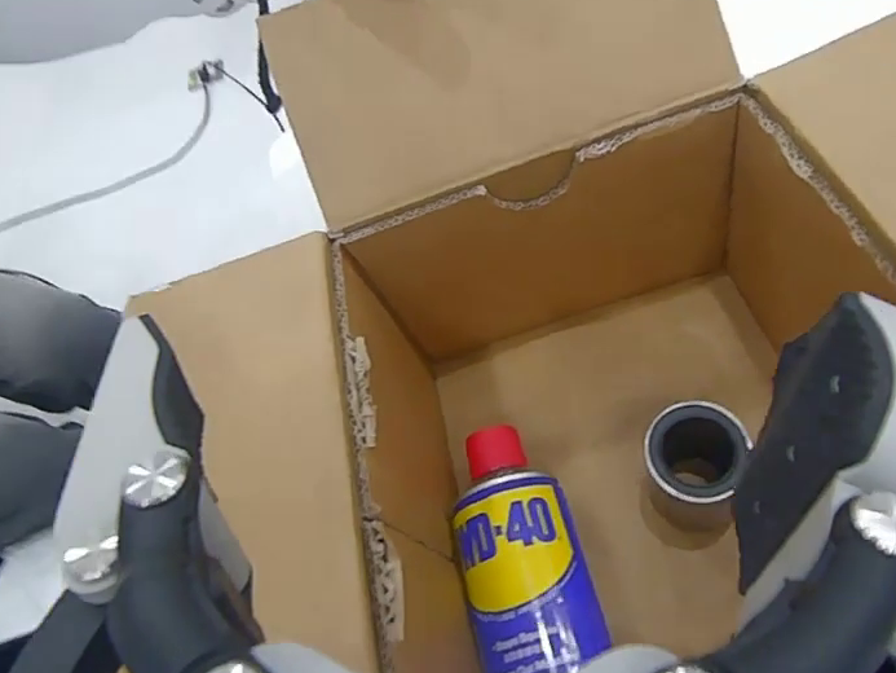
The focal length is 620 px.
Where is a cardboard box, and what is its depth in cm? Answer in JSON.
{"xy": [579, 228], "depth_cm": 34.9}
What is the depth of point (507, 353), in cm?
42.9
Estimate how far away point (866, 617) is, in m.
0.06
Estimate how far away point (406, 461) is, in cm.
30.8
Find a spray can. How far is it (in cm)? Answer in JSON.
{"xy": [539, 623], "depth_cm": 28.4}
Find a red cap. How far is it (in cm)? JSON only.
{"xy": [493, 447], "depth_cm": 34.8}
